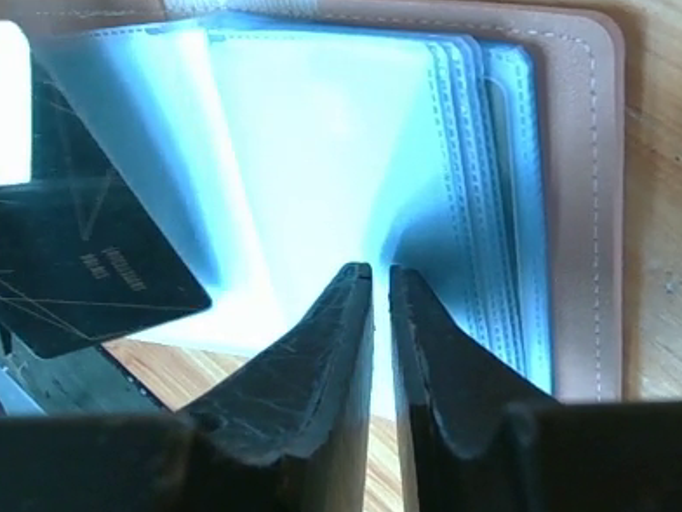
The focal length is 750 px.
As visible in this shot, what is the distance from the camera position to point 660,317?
5.14 inches

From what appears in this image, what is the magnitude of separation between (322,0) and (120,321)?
3.55 inches

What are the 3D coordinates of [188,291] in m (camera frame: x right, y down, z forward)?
(-0.035, 0.008, 0.177)

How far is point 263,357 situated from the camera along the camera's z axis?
0.098 m

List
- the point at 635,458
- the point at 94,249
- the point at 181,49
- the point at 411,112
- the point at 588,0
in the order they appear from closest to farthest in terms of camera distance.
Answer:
the point at 635,458 < the point at 588,0 < the point at 411,112 < the point at 181,49 < the point at 94,249

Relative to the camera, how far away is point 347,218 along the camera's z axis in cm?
15.4

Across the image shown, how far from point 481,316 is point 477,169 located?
33 millimetres

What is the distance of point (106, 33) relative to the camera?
166mm

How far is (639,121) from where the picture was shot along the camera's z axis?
11.1 cm

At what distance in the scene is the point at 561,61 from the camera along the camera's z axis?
113 mm

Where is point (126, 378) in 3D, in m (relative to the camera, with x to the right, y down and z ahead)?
(-0.091, 0.051, 0.330)

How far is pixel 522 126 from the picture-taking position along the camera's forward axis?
4.68 inches

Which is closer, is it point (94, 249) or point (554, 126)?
point (554, 126)

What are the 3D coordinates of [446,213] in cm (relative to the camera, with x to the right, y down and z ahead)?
(2.0, -0.8, 13.8)

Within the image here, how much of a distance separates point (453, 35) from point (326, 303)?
4.9cm

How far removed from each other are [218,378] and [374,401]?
8.7 centimetres

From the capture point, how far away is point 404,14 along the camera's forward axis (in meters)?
0.128

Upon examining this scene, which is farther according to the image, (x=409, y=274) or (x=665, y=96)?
(x=409, y=274)

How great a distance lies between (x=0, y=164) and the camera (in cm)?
16.6

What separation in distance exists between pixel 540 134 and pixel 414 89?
23mm

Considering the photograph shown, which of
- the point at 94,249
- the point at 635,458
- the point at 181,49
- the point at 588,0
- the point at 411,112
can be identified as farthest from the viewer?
the point at 94,249

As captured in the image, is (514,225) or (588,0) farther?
(514,225)

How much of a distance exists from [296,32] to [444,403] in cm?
8.2
